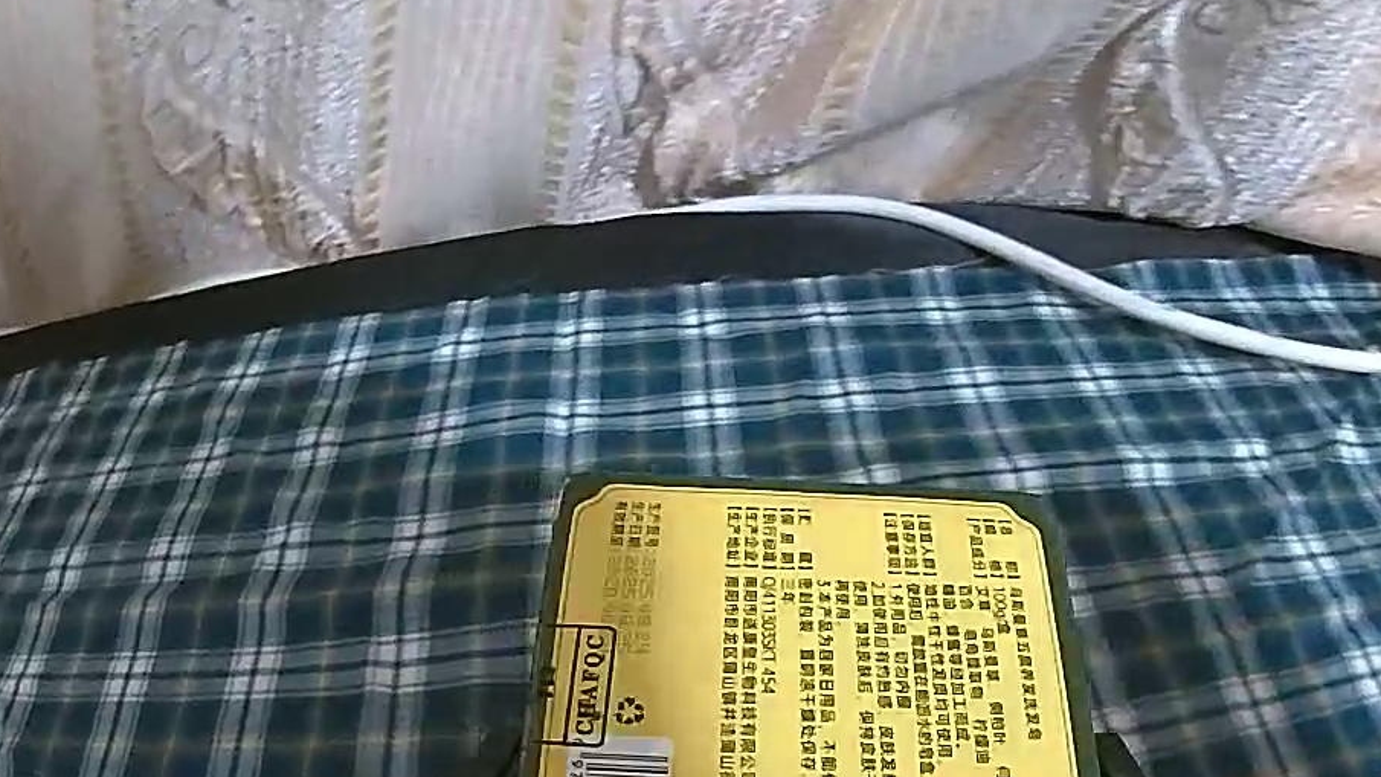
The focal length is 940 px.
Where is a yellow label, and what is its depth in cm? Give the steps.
Pixel: (811, 754)
Opposite edges: (543, 726), (1077, 742)
Apparent size = √((1077 − 543)² + (742 − 726)²) = 534 px
Actual size ≈ 6.0 cm
Depth = focal length × actual size ÷ apparent size = 940 × 6.0 ÷ 534 = 10.6 cm
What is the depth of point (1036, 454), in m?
0.249
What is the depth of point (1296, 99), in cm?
24.7
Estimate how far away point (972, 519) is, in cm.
11.9
